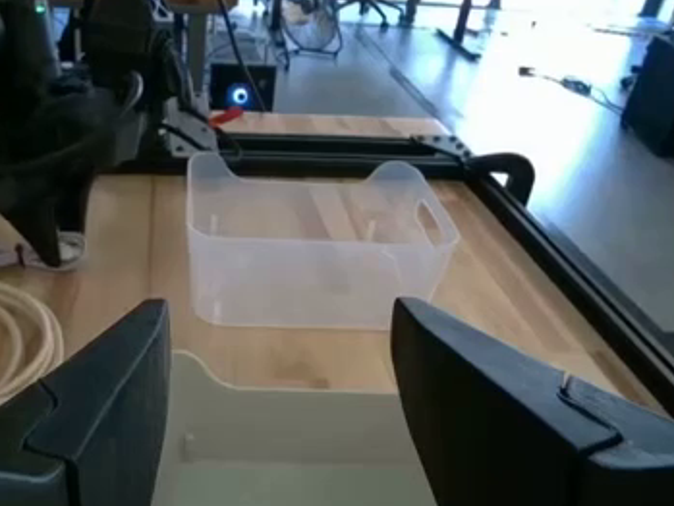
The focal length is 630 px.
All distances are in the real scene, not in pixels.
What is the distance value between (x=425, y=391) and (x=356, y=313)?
37.4 centimetres

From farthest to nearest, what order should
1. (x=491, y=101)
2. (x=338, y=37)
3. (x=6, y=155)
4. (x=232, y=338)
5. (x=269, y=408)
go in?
(x=338, y=37)
(x=491, y=101)
(x=232, y=338)
(x=6, y=155)
(x=269, y=408)

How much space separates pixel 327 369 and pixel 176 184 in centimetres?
28.6

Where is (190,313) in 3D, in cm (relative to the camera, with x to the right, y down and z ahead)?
(-11.0, 4.6, 46.5)

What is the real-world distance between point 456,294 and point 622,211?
7.985 ft

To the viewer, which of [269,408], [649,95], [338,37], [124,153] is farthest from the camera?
[338,37]

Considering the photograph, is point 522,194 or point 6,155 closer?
point 6,155

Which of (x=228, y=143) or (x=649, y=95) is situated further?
(x=649, y=95)

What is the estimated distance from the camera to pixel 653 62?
337.0cm

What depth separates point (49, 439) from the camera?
5.9cm

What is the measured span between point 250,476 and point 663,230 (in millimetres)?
2652

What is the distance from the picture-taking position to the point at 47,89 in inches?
14.69

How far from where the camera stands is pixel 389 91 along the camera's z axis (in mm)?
3517

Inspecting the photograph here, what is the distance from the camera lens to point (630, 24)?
4.703m

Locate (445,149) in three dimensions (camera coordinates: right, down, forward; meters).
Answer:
(0.122, -0.120, 0.753)

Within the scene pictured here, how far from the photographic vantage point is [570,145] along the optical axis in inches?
130.23

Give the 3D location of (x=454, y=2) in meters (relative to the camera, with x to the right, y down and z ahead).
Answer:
(0.822, -1.779, 4.586)

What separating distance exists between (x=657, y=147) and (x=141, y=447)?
362.2 cm

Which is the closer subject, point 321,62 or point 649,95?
point 649,95

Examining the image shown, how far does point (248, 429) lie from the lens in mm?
349

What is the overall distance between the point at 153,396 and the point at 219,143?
0.602m

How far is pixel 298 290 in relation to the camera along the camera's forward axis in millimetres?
446

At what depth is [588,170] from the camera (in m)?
3.070
